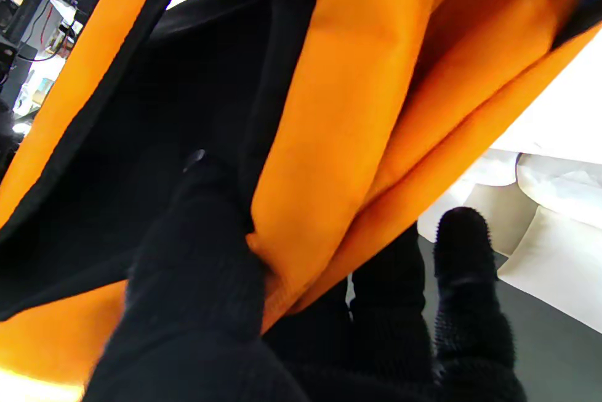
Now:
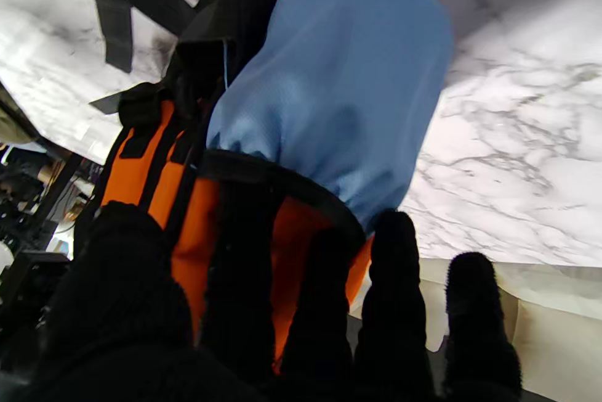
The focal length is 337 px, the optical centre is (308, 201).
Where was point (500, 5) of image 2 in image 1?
out of view
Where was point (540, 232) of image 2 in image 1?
out of view
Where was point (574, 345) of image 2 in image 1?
[584, 256]
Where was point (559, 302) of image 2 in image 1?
[583, 213]
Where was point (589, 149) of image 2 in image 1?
out of view
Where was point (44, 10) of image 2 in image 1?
out of view
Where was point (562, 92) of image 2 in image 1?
out of view
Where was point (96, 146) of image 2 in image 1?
out of view
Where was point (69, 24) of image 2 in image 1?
out of view
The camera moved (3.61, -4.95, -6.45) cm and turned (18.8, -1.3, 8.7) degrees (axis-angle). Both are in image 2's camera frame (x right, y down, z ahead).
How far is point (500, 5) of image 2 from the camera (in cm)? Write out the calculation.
In image 1: out of view, so can't triangulate
Estimated depth ≈ 15.5 cm
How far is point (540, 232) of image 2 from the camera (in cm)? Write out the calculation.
In image 1: out of view, so can't triangulate
Estimated depth ≈ 33.9 cm
